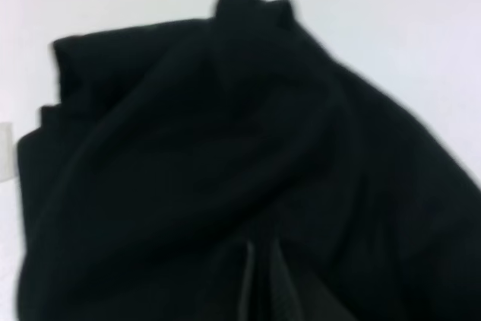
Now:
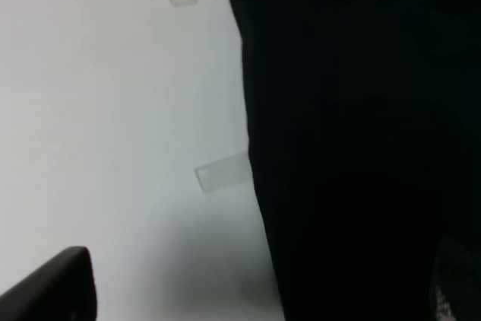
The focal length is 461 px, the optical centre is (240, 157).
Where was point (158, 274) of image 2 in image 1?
out of view
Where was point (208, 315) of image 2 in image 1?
out of view
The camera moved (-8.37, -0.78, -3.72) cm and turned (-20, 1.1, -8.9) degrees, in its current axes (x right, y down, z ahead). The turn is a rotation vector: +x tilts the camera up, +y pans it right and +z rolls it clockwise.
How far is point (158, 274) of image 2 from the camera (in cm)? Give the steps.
Same point in image 1: out of view, so can't triangulate
Depth by eye ≈ 21.6 cm
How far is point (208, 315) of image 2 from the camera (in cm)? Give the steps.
Same point in image 1: out of view, so can't triangulate
Depth by eye ≈ 22.2 cm
